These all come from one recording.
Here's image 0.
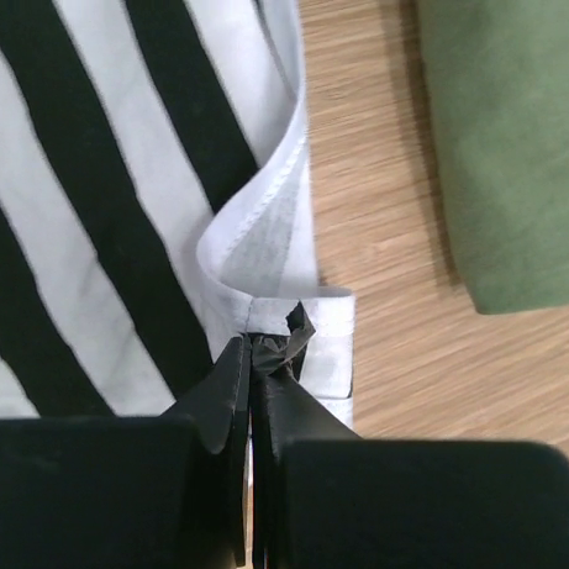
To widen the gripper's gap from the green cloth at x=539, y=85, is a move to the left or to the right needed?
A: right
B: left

B: left

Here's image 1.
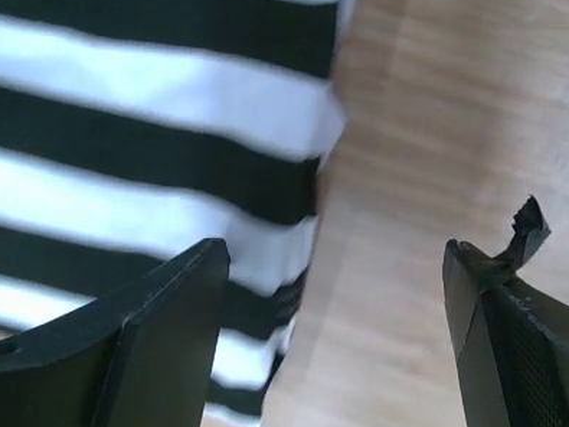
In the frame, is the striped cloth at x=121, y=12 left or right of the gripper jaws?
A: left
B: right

A: left

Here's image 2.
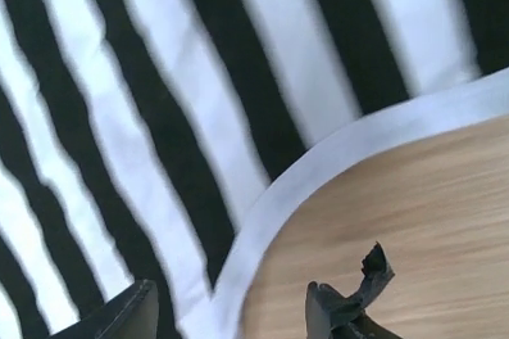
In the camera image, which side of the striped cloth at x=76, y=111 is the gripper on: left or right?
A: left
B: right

B: right

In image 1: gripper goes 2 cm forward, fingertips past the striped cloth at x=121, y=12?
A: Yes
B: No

B: No

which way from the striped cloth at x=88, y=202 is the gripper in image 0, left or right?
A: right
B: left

A: right

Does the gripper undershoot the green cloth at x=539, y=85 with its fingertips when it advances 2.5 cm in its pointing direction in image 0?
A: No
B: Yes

B: Yes

